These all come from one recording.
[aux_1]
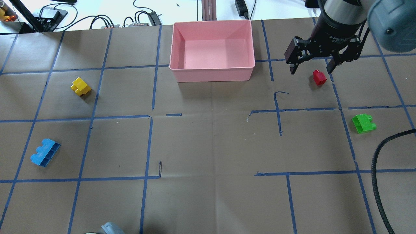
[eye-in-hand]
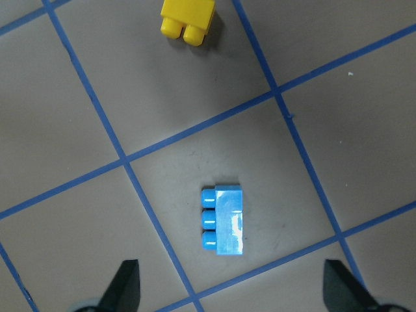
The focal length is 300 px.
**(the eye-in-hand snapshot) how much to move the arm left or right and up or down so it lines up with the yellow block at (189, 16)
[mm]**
left by 40, up by 211

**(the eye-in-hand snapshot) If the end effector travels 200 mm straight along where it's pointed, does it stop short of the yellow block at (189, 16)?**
yes

